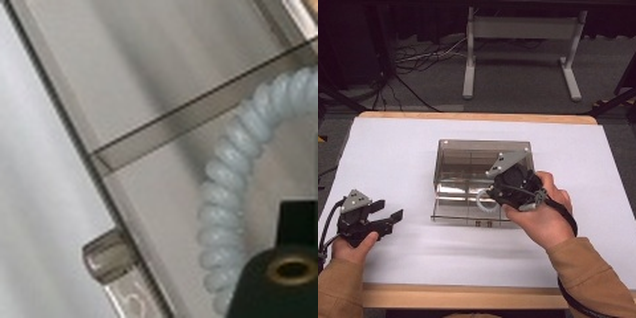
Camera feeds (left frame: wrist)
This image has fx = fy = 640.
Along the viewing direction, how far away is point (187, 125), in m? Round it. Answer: 0.17 m.
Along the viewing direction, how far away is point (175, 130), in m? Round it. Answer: 0.17 m.
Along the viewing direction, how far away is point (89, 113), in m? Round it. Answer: 0.26 m.
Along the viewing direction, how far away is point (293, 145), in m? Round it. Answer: 0.24 m.
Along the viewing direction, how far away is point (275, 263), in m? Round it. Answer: 0.07 m.
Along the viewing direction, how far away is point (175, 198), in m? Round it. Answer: 0.24 m.
